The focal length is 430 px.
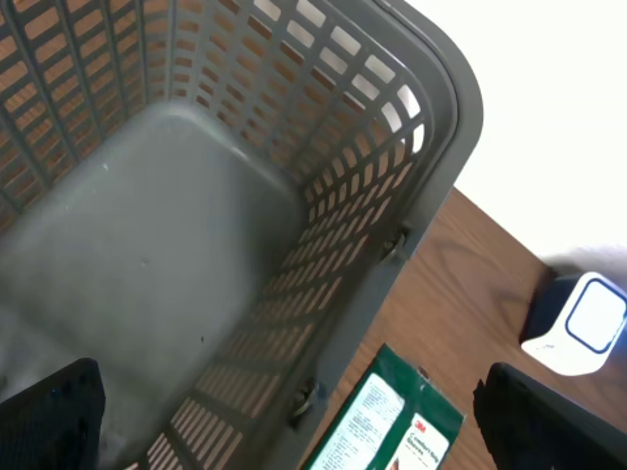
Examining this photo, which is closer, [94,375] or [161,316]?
[94,375]

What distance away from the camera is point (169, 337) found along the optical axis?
0.43 meters

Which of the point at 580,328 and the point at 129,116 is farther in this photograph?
the point at 580,328

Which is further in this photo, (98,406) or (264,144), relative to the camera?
(264,144)

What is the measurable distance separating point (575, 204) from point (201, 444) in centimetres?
53.4

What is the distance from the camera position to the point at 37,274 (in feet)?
1.32

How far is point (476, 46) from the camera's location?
47.9cm

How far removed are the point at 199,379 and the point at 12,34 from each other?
32.3cm

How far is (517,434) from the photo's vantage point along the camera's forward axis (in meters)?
0.08

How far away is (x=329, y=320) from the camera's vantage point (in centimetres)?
23.1

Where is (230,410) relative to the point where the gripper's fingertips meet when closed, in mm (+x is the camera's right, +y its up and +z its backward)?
(-50, -81, -180)

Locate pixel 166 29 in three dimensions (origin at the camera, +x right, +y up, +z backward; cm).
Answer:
(-14.2, 19.8, -40.1)

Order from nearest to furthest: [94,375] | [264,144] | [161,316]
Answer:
1. [94,375]
2. [161,316]
3. [264,144]

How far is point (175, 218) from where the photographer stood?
0.47 m

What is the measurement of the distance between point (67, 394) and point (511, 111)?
0.55 meters

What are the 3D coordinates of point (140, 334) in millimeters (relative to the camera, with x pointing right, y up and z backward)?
(-175, -101, -421)

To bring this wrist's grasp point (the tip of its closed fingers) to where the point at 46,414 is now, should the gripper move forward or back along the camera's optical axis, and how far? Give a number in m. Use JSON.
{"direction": "back", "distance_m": 0.024}

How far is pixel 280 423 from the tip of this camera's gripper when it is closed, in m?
0.11

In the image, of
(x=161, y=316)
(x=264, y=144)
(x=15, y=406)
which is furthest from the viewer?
(x=264, y=144)

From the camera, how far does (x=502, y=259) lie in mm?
637

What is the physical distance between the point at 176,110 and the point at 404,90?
11.65 inches

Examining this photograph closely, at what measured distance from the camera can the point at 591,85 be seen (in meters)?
0.45

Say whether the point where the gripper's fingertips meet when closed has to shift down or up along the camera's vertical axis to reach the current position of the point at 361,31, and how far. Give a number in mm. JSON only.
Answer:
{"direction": "up", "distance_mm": 175}

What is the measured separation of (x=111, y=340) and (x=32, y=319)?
75 millimetres

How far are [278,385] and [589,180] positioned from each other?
1.604ft

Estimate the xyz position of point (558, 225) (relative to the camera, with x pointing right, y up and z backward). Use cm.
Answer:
(34.0, 1.4, -60.3)

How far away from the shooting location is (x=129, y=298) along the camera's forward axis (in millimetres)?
427
